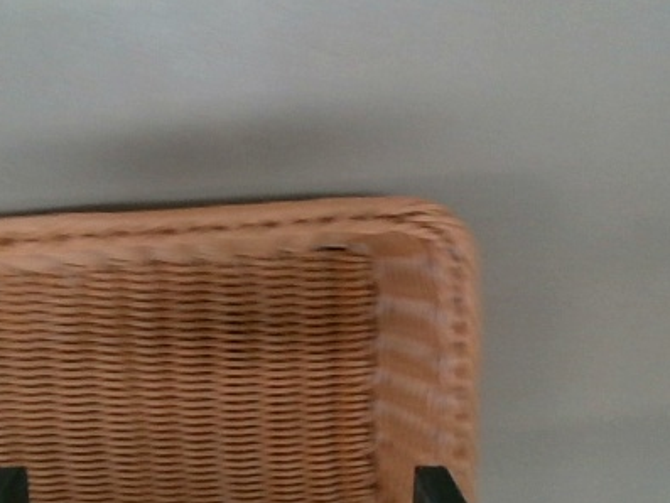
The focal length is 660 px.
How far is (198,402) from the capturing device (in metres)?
0.353

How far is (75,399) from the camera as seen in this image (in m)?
0.339

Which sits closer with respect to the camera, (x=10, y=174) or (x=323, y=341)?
(x=10, y=174)

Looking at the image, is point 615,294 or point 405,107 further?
point 615,294

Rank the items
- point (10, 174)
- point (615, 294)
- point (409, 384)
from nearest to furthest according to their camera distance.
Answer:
point (10, 174) → point (409, 384) → point (615, 294)

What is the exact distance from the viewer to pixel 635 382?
0.408 meters

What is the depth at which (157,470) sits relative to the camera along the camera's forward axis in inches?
14.17

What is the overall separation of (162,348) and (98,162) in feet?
0.336

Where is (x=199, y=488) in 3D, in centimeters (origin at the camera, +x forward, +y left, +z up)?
(36.9, 7.7, -13.5)

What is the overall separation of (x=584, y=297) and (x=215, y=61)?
0.241m

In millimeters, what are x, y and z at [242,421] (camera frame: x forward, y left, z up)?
(361, 52, -94)

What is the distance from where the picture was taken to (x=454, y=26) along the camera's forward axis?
326 mm

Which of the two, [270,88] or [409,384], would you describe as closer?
[270,88]

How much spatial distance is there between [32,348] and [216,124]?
15.0cm

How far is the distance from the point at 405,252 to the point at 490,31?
11.9 cm

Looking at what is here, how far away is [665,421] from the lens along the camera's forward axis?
0.419 meters

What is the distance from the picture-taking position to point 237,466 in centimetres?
36.9

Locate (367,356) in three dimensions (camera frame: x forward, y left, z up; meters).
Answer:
(0.363, -0.017, -0.057)

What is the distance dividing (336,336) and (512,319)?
0.333ft

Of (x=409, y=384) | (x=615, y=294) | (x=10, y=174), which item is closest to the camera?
(x=10, y=174)

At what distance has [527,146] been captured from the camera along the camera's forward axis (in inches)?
13.85

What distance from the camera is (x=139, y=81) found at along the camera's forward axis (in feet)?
1.004
